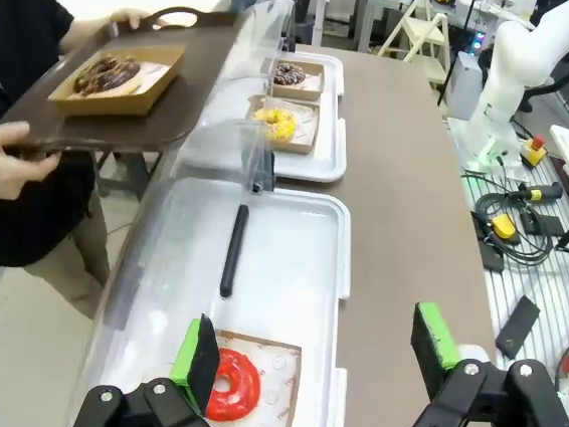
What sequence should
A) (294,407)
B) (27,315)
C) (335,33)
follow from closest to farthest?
1. (294,407)
2. (27,315)
3. (335,33)

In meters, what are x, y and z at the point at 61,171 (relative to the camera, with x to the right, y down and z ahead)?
(-0.441, -0.083, 0.628)

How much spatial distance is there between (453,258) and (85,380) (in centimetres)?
55.9

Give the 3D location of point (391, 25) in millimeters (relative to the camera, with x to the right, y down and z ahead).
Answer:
(828, -1444, 2472)

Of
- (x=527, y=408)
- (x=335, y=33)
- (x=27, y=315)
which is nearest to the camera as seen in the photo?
(x=527, y=408)

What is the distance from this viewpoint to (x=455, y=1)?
1922mm

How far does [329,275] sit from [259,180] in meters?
0.181

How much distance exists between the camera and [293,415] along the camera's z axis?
38.8 cm

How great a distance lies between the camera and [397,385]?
0.432 meters

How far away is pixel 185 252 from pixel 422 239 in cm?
40.4

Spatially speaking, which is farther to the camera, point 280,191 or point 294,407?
point 280,191

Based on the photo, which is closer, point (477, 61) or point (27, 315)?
point (27, 315)

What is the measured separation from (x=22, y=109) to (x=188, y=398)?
475mm

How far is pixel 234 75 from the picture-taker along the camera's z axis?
562 mm

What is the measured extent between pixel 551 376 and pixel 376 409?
1.555 ft

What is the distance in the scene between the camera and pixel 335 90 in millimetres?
801

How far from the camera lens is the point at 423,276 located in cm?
53.9

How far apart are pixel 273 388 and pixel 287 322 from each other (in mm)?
94

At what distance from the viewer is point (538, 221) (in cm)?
79.5

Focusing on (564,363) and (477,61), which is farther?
(477,61)

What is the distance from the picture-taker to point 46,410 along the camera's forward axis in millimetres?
1036

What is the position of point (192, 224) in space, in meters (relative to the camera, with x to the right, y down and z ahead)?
(-0.096, 0.012, 0.372)

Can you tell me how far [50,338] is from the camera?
1222mm
